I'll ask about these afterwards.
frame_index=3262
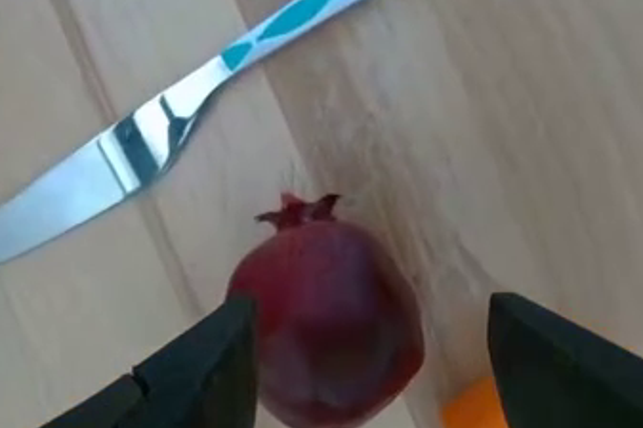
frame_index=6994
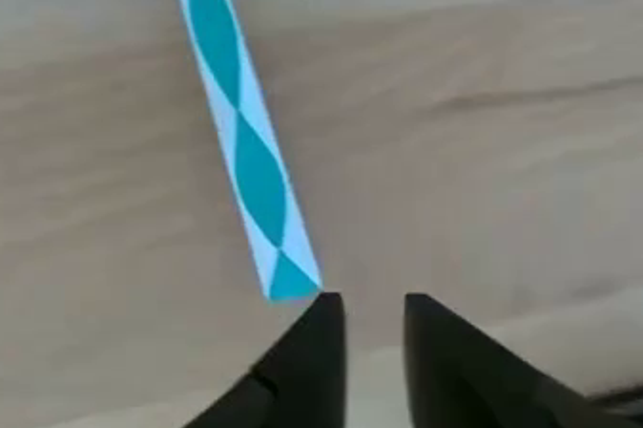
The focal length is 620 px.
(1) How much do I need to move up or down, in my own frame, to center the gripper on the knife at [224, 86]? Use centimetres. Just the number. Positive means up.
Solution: 3.5
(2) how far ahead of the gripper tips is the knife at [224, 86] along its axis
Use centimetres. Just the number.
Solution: 3.2
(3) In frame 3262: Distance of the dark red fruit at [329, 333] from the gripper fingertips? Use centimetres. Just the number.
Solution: 1.9
